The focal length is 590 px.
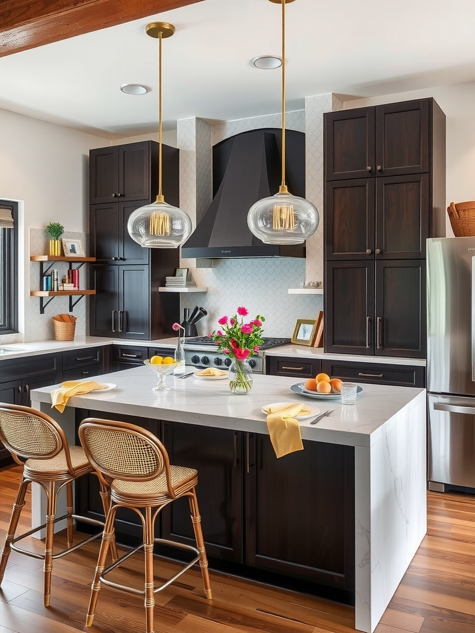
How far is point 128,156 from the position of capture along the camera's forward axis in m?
5.54

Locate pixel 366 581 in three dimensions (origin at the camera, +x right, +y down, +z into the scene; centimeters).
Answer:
(51, 105, 234)

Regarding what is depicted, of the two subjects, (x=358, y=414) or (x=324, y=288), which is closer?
(x=358, y=414)

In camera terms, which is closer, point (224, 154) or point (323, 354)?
point (323, 354)

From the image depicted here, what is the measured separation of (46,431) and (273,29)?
8.65ft

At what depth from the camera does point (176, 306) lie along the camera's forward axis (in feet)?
19.1

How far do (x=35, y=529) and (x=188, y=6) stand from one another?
2893 mm

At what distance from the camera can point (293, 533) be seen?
271 cm

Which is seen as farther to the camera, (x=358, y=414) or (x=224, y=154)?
(x=224, y=154)

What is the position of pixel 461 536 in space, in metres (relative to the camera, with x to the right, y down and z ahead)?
(1.25, 1.23, 3.29)

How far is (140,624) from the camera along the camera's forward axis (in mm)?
2416

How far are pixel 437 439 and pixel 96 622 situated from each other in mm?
2588

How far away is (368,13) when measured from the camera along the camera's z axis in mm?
3322

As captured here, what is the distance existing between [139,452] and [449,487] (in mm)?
2616

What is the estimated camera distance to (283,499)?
9.00 ft

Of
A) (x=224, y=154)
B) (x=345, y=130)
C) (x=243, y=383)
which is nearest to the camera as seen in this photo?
(x=243, y=383)

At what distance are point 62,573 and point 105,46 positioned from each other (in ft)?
10.2

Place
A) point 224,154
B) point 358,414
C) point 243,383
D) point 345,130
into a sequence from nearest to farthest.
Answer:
point 358,414 < point 243,383 < point 345,130 < point 224,154

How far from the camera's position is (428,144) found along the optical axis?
416cm

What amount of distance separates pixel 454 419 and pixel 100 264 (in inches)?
140

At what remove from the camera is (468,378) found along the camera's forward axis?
12.9 ft

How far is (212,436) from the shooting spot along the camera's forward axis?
2922 millimetres

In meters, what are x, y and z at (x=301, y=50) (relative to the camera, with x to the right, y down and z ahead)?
(0.42, -1.73, 3.83)
